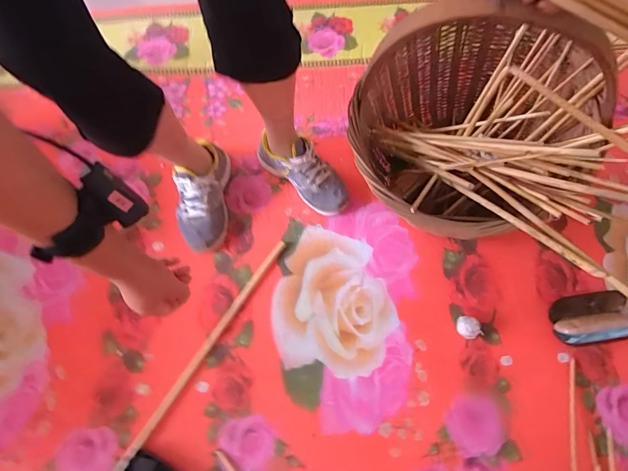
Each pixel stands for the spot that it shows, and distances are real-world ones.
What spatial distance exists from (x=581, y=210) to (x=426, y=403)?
1.396ft

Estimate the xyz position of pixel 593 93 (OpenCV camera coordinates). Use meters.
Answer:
(0.453, -0.229, 0.558)

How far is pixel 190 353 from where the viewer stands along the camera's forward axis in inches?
28.96

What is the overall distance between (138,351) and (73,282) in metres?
0.20

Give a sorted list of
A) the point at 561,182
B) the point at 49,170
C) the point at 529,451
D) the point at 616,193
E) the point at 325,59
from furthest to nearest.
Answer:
the point at 325,59 → the point at 529,451 → the point at 561,182 → the point at 616,193 → the point at 49,170

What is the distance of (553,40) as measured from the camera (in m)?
0.60

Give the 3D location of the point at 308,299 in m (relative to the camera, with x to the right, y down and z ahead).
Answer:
(-0.009, 0.131, 0.754)

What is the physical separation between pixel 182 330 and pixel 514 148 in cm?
69.3

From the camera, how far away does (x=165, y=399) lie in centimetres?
70.4

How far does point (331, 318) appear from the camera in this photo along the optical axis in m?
0.73

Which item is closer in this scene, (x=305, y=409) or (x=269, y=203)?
(x=305, y=409)

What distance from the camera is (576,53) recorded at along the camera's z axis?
575 millimetres

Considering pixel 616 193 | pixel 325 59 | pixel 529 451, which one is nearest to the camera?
pixel 616 193

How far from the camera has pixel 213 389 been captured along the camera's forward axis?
70.2 cm

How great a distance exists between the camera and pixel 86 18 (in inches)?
18.32

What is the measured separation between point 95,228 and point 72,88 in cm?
19.4

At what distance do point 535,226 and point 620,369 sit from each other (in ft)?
1.40

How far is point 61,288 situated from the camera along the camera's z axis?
0.78m

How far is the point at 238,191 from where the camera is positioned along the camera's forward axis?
854 millimetres

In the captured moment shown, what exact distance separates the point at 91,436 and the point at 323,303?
0.47 metres

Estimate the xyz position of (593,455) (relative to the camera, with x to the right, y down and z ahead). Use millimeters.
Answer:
(485, 381, 598)

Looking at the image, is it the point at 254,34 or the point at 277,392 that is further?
the point at 277,392

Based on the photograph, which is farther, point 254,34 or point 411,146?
point 411,146
